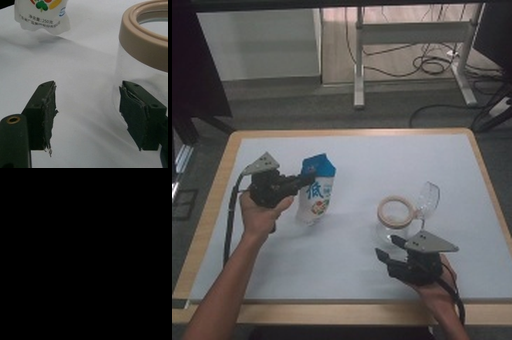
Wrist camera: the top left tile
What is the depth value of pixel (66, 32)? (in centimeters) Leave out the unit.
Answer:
29.2
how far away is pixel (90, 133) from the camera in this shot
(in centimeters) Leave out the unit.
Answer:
14.8
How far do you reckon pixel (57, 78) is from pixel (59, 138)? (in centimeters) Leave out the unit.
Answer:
8.4
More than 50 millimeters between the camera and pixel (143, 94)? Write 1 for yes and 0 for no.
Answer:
1
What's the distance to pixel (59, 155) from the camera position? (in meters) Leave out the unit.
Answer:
0.134
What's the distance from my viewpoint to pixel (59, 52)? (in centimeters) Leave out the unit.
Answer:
24.7
